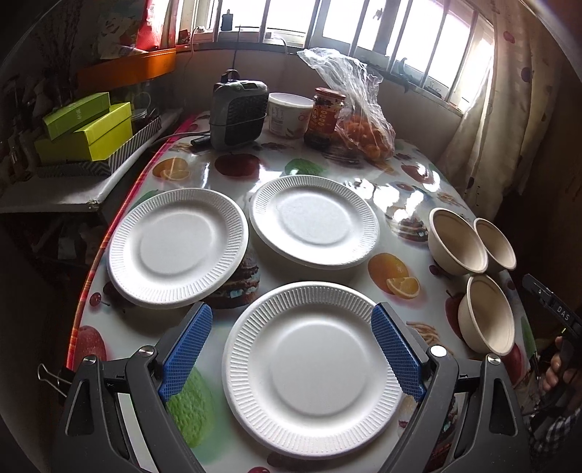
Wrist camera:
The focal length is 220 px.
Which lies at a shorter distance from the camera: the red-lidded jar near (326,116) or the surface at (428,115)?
That's the red-lidded jar near (326,116).
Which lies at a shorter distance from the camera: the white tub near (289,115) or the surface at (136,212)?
That's the surface at (136,212).
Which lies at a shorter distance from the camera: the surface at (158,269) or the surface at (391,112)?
That's the surface at (158,269).
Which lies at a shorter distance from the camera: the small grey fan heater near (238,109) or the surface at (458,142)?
That's the small grey fan heater near (238,109).
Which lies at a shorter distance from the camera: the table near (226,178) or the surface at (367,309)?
That's the surface at (367,309).
